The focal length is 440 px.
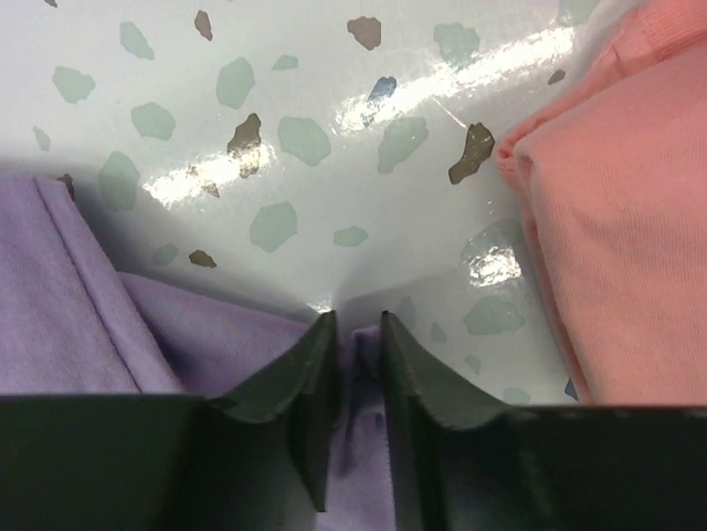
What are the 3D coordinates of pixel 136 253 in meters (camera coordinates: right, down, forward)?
(-0.084, -0.007, 0.160)

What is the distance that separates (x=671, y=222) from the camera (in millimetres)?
98

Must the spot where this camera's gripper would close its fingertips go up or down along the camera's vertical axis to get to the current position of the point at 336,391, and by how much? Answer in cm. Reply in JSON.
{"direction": "down", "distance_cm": 1.9}

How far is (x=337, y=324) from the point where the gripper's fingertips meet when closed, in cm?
1.1

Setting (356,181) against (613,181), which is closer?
(613,181)

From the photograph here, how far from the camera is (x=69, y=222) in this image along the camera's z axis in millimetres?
134

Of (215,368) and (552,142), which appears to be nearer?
(552,142)

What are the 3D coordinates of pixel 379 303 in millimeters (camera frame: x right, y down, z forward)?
(6, 11, 153)

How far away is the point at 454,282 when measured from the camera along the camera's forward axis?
14.7 centimetres

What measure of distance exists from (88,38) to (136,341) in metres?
0.101

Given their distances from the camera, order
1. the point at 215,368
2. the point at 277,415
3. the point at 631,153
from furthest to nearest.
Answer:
the point at 215,368
the point at 631,153
the point at 277,415

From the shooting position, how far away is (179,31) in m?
0.137

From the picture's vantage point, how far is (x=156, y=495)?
32 mm

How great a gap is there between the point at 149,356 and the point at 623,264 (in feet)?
0.442

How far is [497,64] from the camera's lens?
12.8 cm

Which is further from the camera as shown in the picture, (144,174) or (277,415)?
(144,174)

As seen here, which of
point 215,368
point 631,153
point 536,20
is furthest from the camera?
point 215,368

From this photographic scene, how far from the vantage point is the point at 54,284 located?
127 millimetres

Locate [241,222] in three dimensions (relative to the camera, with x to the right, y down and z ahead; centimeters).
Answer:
(-4.2, -1.7, 15.2)

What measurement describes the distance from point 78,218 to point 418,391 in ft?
0.399

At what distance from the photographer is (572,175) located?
9.6cm

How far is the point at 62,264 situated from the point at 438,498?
0.413 ft

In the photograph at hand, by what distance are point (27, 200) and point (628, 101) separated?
16.9 cm

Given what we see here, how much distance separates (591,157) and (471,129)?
0.046m

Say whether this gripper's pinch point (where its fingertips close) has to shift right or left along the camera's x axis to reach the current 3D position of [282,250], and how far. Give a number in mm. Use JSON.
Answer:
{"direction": "left", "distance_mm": 27}

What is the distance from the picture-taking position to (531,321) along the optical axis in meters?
0.147

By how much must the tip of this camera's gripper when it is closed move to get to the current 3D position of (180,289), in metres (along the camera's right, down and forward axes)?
(-0.066, -0.012, 0.012)
